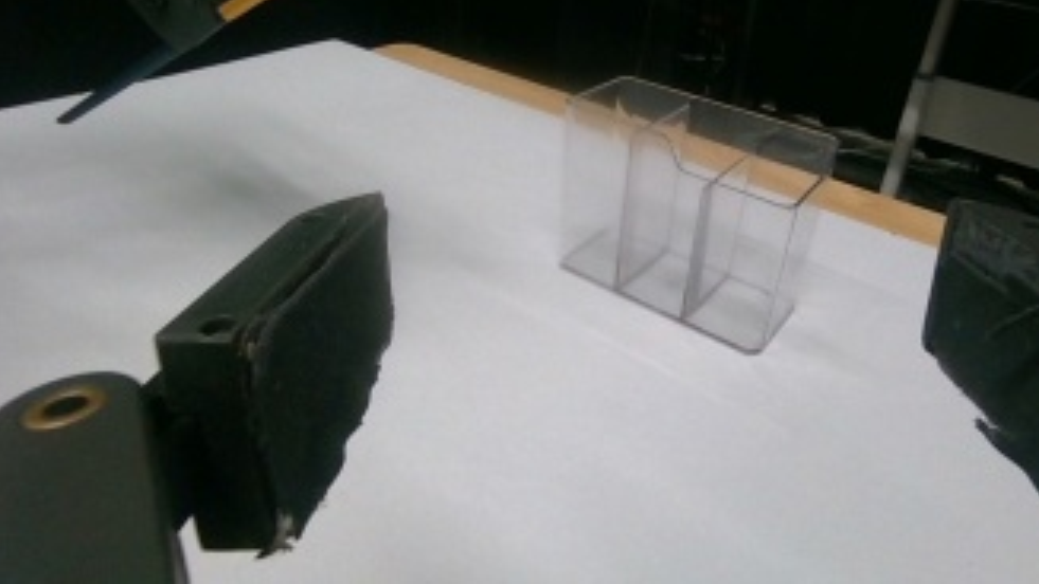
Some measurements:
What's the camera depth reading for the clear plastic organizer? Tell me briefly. Its depth is about 12.9 in.
